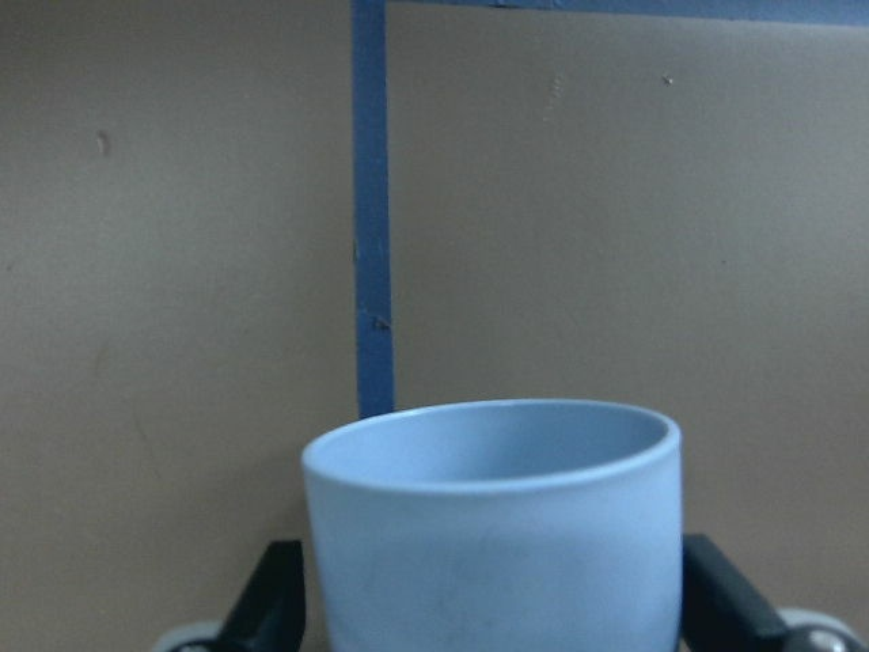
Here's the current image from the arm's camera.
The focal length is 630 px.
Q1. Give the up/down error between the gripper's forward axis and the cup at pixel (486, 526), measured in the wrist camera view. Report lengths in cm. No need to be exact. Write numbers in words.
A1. three centimetres up

